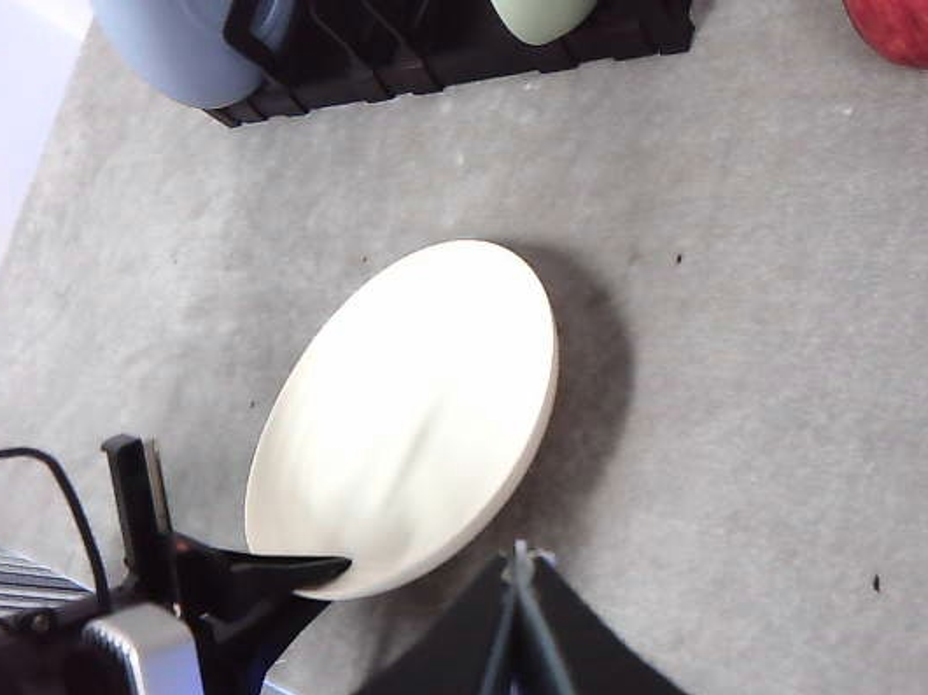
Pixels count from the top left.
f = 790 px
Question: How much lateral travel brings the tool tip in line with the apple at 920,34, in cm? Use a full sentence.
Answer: Compared with the fingertips, the apple at 920,34 sits off to the side by 14.4 cm right.

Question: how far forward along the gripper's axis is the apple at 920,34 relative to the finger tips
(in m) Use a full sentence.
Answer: The forward offset of the apple at 920,34 from the gripper's fingertips along the approach axis is 0.205 m.

